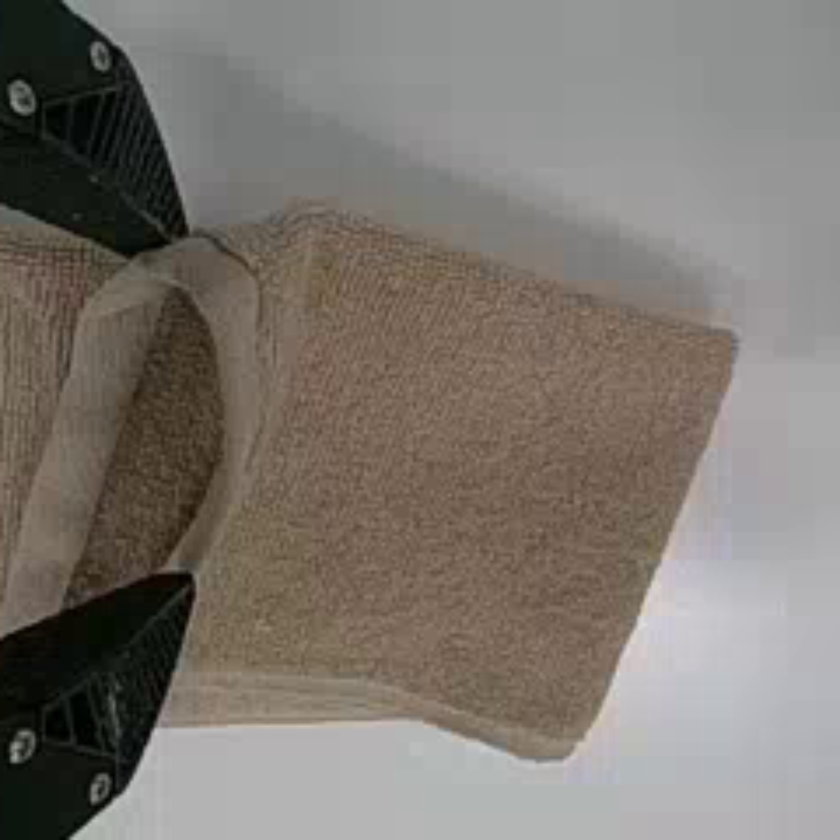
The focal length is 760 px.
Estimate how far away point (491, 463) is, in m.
0.245
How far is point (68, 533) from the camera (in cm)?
21.7
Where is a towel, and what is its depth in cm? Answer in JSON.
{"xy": [355, 425], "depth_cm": 22.8}
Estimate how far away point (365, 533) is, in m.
0.242
